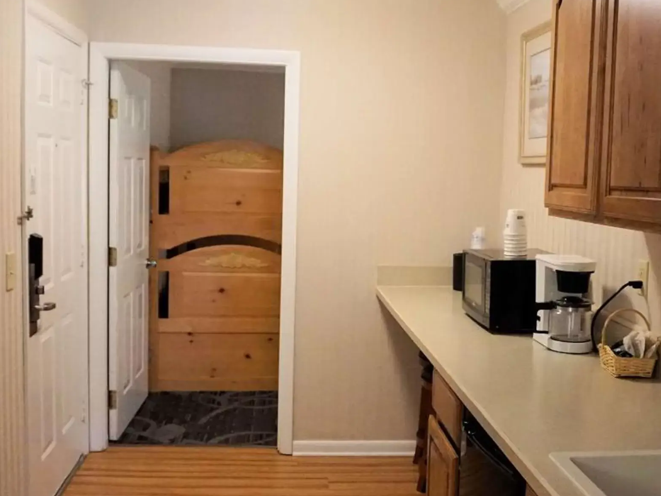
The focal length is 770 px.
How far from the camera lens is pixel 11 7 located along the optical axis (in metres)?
2.70

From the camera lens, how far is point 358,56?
384 centimetres

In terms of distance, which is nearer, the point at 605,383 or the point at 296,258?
the point at 605,383

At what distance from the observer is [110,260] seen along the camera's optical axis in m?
3.98

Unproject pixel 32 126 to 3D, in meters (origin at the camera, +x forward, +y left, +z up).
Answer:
(2.94, 1.11, 0.45)

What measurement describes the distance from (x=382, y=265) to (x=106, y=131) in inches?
59.9

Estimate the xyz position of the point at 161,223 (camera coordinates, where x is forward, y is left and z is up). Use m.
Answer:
(4.82, 1.04, 0.15)

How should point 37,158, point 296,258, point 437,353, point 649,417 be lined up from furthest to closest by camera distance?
point 296,258, point 37,158, point 437,353, point 649,417

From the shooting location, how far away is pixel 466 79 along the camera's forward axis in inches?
154

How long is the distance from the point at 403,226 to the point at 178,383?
6.27 ft

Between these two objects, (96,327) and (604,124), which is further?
(96,327)

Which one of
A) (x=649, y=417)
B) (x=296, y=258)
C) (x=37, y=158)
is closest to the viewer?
(x=649, y=417)

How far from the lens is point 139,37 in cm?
378

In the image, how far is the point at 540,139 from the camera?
11.1 ft

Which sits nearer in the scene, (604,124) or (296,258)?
(604,124)

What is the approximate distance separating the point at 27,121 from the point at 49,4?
0.57 m

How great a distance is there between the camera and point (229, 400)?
486 centimetres

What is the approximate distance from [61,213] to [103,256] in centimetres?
55

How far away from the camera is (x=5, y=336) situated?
8.87 feet

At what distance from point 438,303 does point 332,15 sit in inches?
59.7

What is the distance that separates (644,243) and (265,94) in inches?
143

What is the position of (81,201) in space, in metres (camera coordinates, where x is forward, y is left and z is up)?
(3.75, 1.19, 0.22)

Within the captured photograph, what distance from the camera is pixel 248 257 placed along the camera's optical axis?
4.89m
